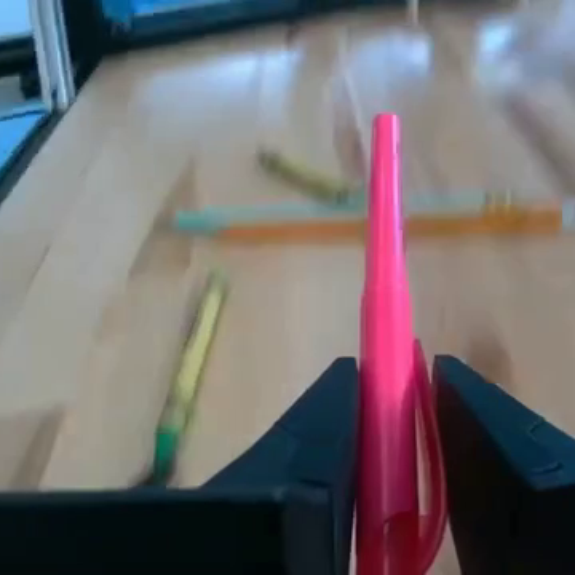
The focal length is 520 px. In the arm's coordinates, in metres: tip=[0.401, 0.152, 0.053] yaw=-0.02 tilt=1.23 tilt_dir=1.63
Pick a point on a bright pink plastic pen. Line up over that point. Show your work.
Bright pink plastic pen: at (384, 272)
Where the gripper would land: (388, 379)
Offset right in the image: about 0.001 m
Offset up in the image: about 0.029 m
Image right, in the arm's axes = (cos(yaw), sin(yaw)) = (cos(-0.02), sin(-0.02)) = (1.000, -0.020)
Image up, in the arm's axes = (-sin(yaw), cos(yaw)) = (0.020, 1.000)
Move = offset right * image right + offset up * image up = 0.001 * (1.000, -0.020) + 0.029 * (0.020, 1.000) = (0.002, 0.029) m
Goal = tip + move = (0.401, 0.152) + (0.002, 0.029) = (0.403, 0.181) m
Distance to move = sqrt(0.002^2 + 0.029^2) = 0.029 m
Lined up before the move (within 0.02 m)? 0.029 >= 0.02, so no
